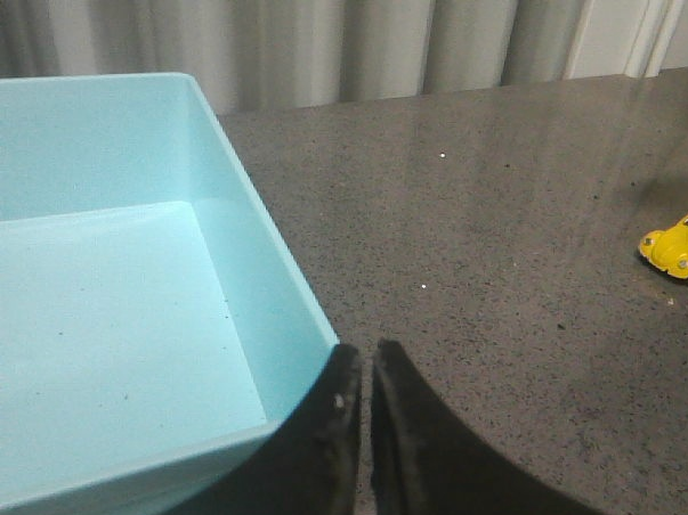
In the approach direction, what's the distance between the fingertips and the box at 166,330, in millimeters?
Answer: approx. 190 mm
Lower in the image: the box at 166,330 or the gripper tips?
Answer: the gripper tips
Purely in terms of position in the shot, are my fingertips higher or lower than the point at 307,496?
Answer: higher
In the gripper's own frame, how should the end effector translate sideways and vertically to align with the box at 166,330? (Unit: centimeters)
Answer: 11.1 cm to the left, 8.4 cm down
